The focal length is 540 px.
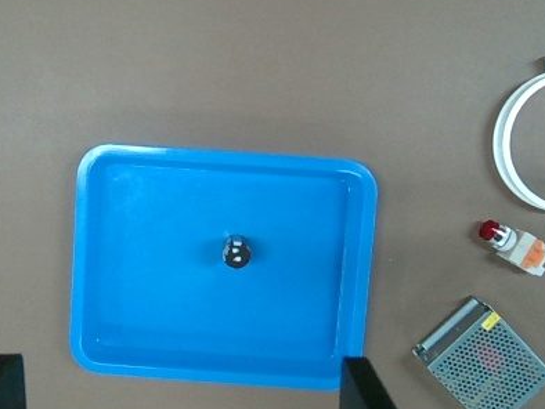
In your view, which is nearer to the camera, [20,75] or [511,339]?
[20,75]

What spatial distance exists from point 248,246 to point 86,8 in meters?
0.331

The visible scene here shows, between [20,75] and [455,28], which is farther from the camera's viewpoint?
[455,28]

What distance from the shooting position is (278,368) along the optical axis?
635 millimetres

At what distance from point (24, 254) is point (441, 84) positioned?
1.725 feet

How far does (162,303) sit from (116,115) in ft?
0.743

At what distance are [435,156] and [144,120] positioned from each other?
1.114 ft

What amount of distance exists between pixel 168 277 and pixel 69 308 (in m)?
0.124

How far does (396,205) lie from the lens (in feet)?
2.117

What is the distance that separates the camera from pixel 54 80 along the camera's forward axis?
1.934 ft

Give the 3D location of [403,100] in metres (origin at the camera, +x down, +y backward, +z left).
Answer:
(-0.121, -0.632, -0.149)

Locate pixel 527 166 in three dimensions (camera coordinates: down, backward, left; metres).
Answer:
(-0.045, -0.655, -0.295)

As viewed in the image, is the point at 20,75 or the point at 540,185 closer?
the point at 20,75

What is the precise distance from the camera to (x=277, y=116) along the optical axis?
0.620 meters

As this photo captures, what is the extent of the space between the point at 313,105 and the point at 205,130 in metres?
0.128

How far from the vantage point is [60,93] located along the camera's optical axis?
23.29 inches

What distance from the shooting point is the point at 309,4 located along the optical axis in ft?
2.000

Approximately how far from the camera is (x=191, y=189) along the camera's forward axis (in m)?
0.616

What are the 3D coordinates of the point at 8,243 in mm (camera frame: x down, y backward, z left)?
(47, -604, 311)

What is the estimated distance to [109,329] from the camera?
2.048 feet

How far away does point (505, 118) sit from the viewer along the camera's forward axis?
0.628 m
